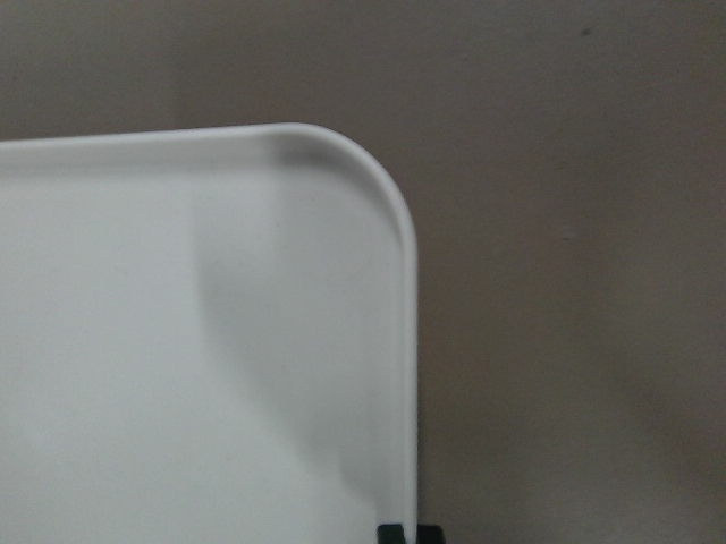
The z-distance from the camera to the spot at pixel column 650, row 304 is 25 cm.
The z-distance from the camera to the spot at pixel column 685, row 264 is 25 cm.
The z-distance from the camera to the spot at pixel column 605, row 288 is 26 cm.
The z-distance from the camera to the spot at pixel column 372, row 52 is 27 cm.
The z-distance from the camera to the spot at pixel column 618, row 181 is 25 cm.
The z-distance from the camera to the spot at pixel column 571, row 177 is 25 cm.
